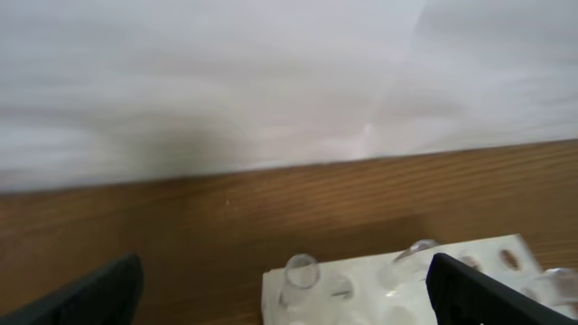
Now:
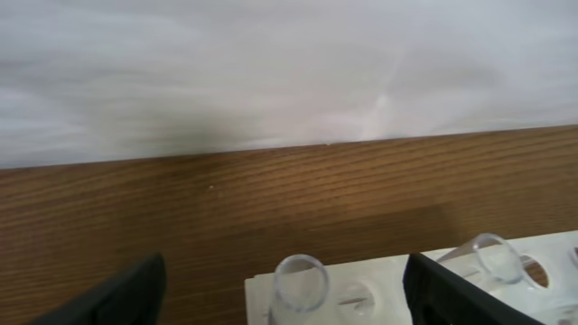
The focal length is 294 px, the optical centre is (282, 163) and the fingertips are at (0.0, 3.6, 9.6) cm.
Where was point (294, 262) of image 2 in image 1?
[295, 260]
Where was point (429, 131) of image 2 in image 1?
[410, 151]
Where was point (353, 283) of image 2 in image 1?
[340, 276]
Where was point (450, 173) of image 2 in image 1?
[427, 188]
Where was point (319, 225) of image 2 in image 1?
[316, 233]
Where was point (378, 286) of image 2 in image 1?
[357, 278]
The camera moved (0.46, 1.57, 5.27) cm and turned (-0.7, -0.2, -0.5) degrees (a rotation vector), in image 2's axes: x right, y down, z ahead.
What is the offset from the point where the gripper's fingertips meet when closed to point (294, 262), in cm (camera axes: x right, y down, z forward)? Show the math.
Same point in image 1: (295, 260)
Lens distortion: small
Corrected for the turn = (295, 260) rotated by (0.7, 0.2, 0.5) degrees = (295, 256)
Parallax in y = 256 - 262 = -6 px, too small to triangulate
Depth ≈ 13.4 cm
Right of the camera = (x - centre x) · depth / focal length = (294 - 282) · 13.4 / 294 = 0.5 cm
Down from the camera = (y - centre y) · depth / focal length = (262 - 163) · 13.4 / 294 = 4.5 cm
Offset = (right, down, depth) - fingertips = (0.5, 4.5, 13.4) - (0.0, 3.6, 9.6) = (0.5, 0.9, 3.8) cm
Between the fingers? no
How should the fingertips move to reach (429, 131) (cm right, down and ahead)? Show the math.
Same point in image 1: (410, 151)
Lens distortion: small
Corrected for the turn = (410, 151) rotated by (0.7, 0.2, 0.5) degrees = (411, 149)
Parallax in x = 411 - 429 = -18 px
Pixels from centre = 411 - 282 = 129 px
Depth = (focal length · move right - pixels from centre · move ahead) / parallax = (294 · 0.46 - 129 · 5.27) / (-18) = (135.24 - 679.83) / (-18) = -544.59 / (-18) = 30.3 cm
Right of the camera ≈ 15.3 cm
Down from the camera ≈ -3.3 cm
Offset = (right, down, depth) - fingertips = (15.3, -3.3, 30.3) - (0.0, 3.6, 9.6) = (15.3, -6.9, 20.7) cm
Between the fingers? no
